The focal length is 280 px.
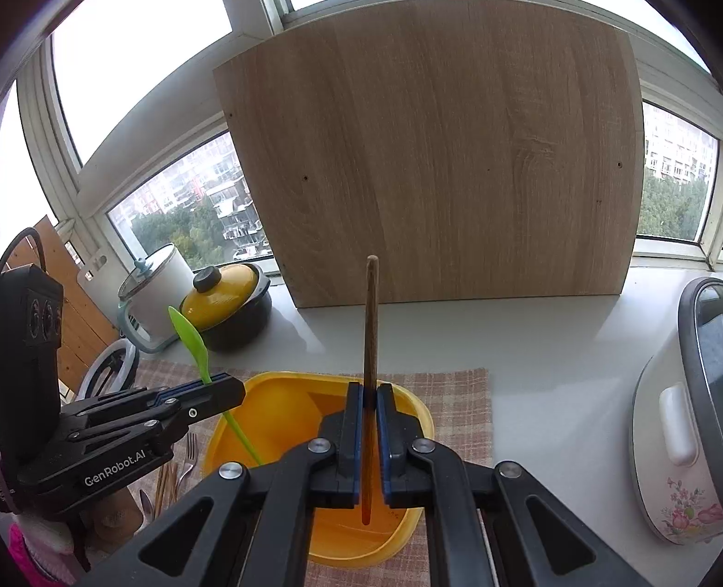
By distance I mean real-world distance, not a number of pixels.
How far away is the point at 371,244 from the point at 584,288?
0.332 meters

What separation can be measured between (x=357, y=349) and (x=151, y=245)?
677 mm

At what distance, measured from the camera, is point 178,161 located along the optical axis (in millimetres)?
454

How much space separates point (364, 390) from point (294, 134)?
31.8cm

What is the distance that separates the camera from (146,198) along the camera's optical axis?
1.728 feet

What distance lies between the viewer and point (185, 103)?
0.309 metres

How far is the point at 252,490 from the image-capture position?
0.197 ft

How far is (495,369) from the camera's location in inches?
11.91

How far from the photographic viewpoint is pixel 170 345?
497 mm

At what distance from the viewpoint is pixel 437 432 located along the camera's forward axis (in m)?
0.264

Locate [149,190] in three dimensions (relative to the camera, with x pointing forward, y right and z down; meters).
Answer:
(0.512, -0.513, -0.262)

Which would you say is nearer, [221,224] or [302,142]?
[302,142]

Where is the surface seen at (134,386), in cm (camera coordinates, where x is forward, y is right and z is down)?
(43.1, -48.1, 18.3)

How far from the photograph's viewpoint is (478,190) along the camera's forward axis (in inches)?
11.92

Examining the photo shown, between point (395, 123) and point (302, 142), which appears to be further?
point (302, 142)

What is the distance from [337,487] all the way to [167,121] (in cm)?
54.5

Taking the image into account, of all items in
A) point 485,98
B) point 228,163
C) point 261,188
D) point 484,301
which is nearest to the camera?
point 485,98
